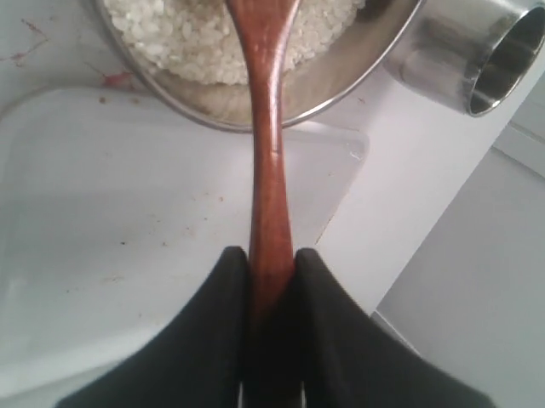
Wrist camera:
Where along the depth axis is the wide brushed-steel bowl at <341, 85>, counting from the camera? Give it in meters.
About 0.181 m.
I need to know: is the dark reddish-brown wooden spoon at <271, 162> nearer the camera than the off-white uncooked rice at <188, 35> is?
Yep.
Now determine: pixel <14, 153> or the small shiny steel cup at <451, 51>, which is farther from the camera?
The small shiny steel cup at <451, 51>.
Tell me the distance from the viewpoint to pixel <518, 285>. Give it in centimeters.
About 98.3 cm.
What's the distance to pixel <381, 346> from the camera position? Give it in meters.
About 0.073 m.
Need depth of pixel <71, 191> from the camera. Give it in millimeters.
About 205 mm.
